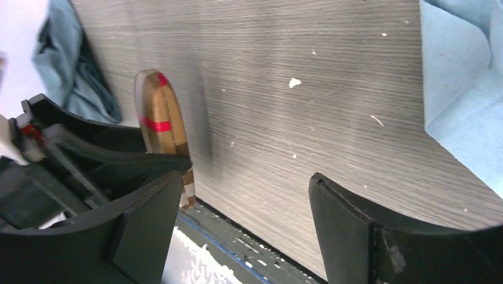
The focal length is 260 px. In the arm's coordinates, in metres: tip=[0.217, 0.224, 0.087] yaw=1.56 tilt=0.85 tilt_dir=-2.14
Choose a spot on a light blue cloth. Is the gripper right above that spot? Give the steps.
Light blue cloth: at (468, 88)
Going straight down, the gripper lands at: (312, 135)
Error right in the image ≈ 0.082 m
Error up in the image ≈ 0.053 m
Image right, in the arm's axes = (cos(yaw), sin(yaw)) = (cos(1.56), sin(1.56)) = (0.011, 1.000)
Image up, in the arm's axes = (-sin(yaw), cos(yaw)) = (-1.000, 0.011)
Move = error right · image right + error up · image up = 0.082 · (0.011, 1.000) + 0.053 · (-1.000, 0.011) = (-0.052, 0.083) m
New position = tip + move = (0.217, 0.224) + (-0.052, 0.083) = (0.165, 0.307) m
Length of the move = √((-0.052)² + 0.083²) = 0.098 m
Lined up (within 0.02 m)? 0.098 ≥ 0.02, so no
